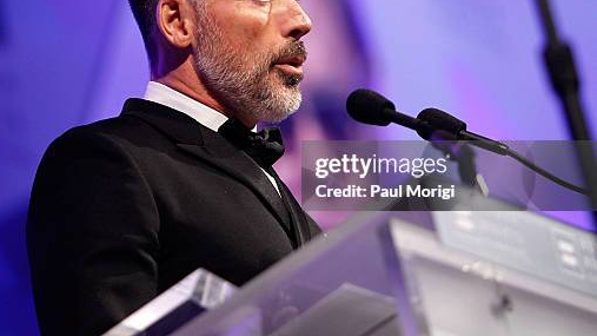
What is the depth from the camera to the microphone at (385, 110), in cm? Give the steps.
Opposite edges: (345, 105), (422, 125)
Real size across the view ≈ 7.3 cm
Size in pixels = √((422 − 345)² + (125 − 105)²) = 80 px
Focal length ≈ 4180 px
Depth = focal length × real size / size in pixels = 4180 × 7.3 / 80 = 381.4 cm
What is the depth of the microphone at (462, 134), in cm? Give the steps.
Opposite edges: (422, 110), (505, 154)
Real size across the view ≈ 8.4 cm
Size in pixels = √((505 − 422)² + (154 − 110)²) = 94 px
Depth = focal length × real size / size in pixels = 4180 × 8.4 / 94 = 373.5 cm
